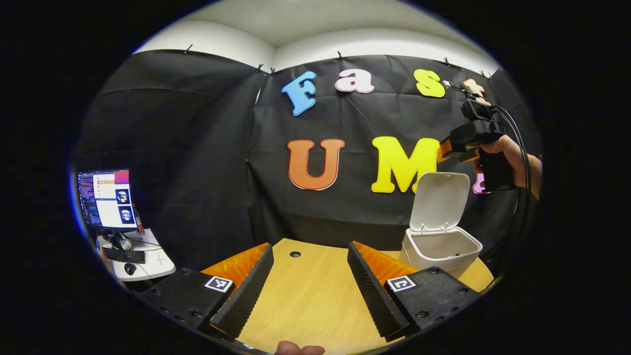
(1) Compute the depth of the spot at 183,170 in camera coordinates.
A) 0.776 meters
B) 0.517 meters
C) 1.165 meters
Solution: B) 0.517 meters
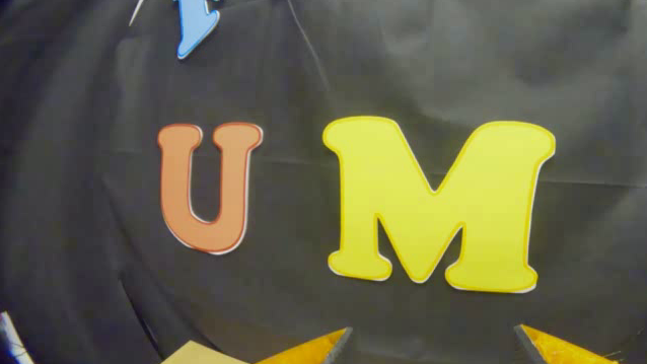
(2) Compute the depth of the spot at 607,166 in camera coordinates.
A) 0.115 meters
B) 0.326 meters
C) 0.551 meters
D) 0.193 meters
Solution: B) 0.326 meters
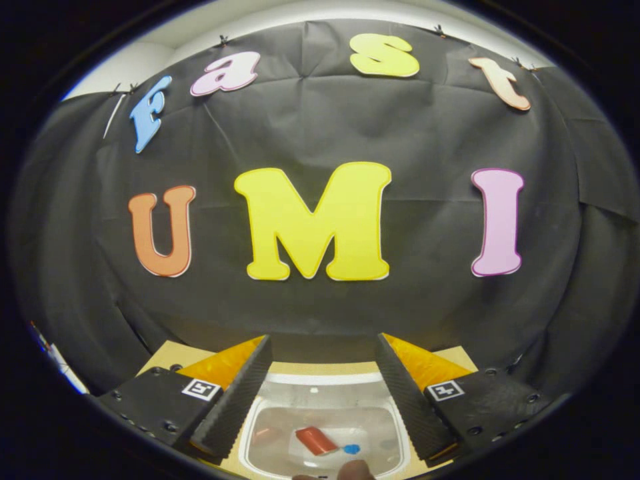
(3) Compute the depth of the spot at 381,105 in camera coordinates.
A) 1.781 meters
B) 0.395 meters
C) 0.652 meters
D) 1.078 meters
Solution: B) 0.395 meters
